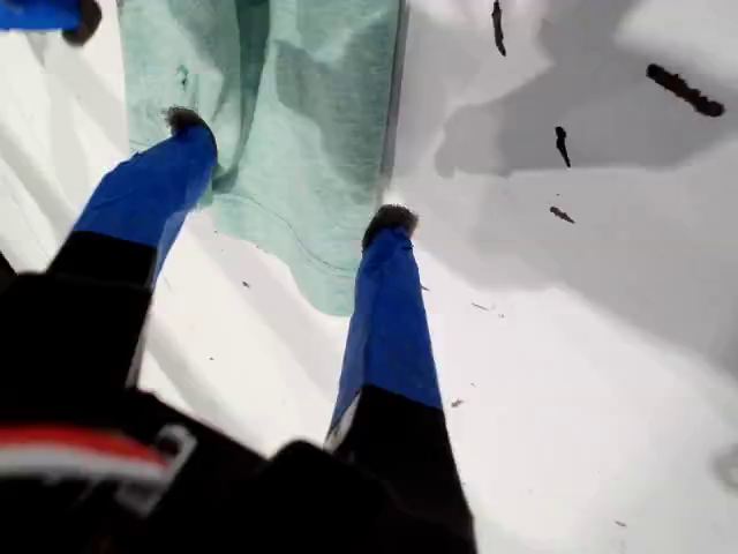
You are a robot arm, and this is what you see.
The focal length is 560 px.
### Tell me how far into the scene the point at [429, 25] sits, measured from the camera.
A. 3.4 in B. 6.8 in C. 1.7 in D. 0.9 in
B

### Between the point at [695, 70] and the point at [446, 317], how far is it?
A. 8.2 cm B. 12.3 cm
B

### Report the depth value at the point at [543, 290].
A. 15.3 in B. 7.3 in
B

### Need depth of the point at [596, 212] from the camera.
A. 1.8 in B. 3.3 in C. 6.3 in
C

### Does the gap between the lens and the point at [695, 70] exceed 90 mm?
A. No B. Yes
B

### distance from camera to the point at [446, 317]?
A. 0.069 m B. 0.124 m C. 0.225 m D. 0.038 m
C

